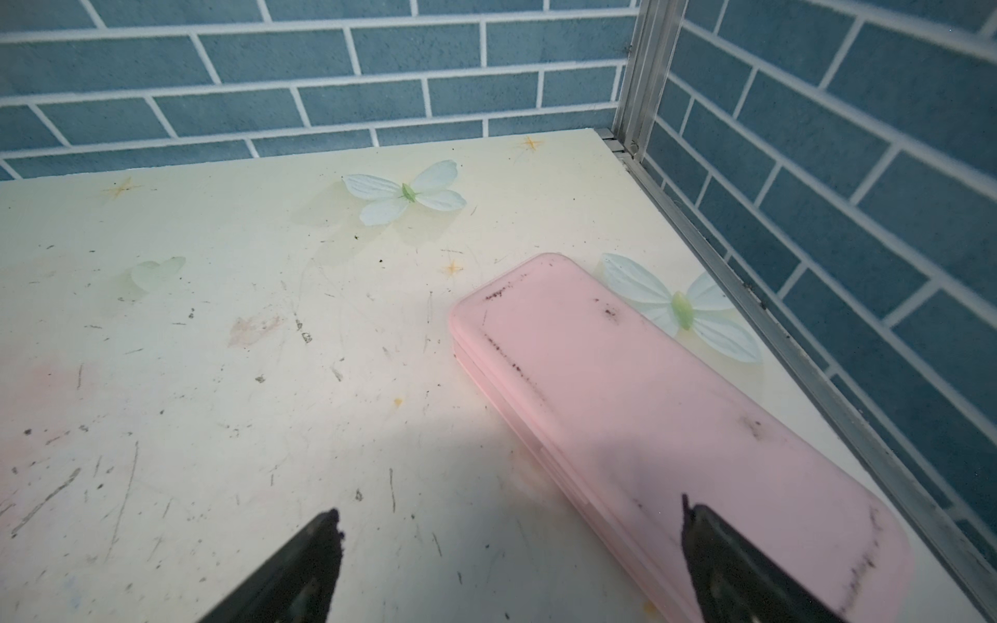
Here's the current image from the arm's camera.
With respect to the gripper tips, the lateral displacement of the pink rounded case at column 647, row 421 is 6.2 cm to the right.
Projected onto the approach axis, the distance from the fingertips to the pink rounded case comes to 5.5 cm.
